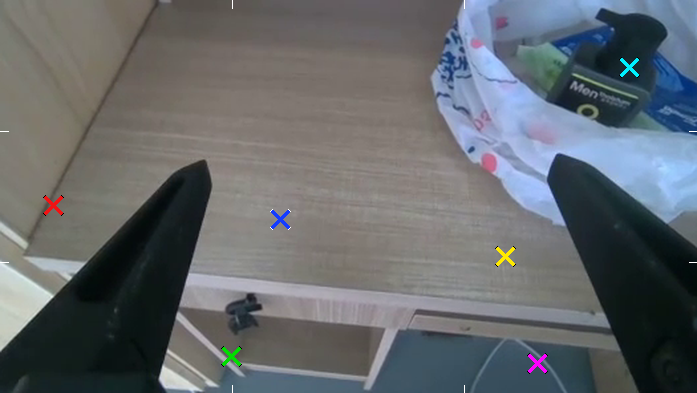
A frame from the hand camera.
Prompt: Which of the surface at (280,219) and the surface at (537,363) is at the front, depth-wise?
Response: the surface at (280,219)

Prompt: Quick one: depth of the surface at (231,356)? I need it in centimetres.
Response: 81.3 cm

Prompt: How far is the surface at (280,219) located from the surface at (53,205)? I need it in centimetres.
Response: 18.9 cm

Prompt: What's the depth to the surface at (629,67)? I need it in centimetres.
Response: 32.0 cm

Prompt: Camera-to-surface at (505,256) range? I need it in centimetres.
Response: 35.4 cm

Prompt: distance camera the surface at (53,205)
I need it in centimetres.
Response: 35.6 cm

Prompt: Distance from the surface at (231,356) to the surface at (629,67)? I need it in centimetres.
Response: 75.7 cm

